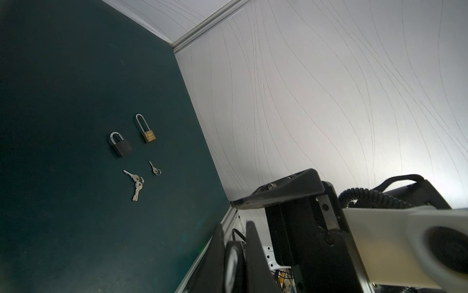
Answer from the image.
Query: In this gripper-camera shot, is the key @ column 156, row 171 positioned within 200mm of the fingertips, measured point to point?
Result: no
Query: Looking at this image, is the gripper to the left of the padlock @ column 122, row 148?
Result: no
